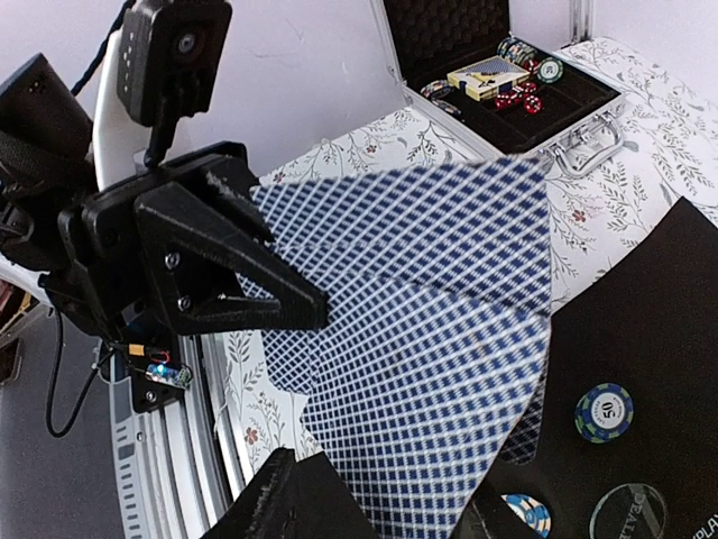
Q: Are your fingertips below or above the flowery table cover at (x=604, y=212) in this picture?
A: The fingertips appear below the flowery table cover at (x=604, y=212) in the picture.
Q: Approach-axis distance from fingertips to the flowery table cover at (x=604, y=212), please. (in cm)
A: Approx. 24.6 cm.
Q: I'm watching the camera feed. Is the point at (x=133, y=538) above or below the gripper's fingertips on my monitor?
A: The point at (x=133, y=538) appears below the gripper's fingertips in the picture.
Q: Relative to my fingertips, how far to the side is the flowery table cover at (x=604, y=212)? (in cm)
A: Around 23.5 cm right.
